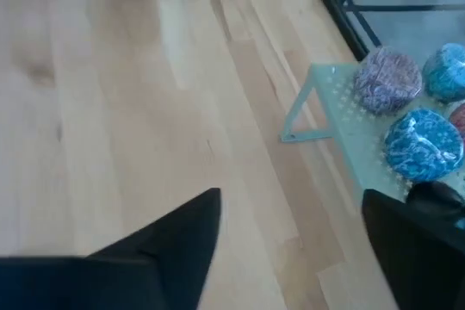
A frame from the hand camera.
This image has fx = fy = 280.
Q: Should someone behind the camera, looking the same way, grab the patterned ball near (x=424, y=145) with their left or right hand if they want to reach across their body?
A: Left.
Q: If the patterned ball were shoved to the left across the picture, would it head toward the middle or the edge?
A: The middle.
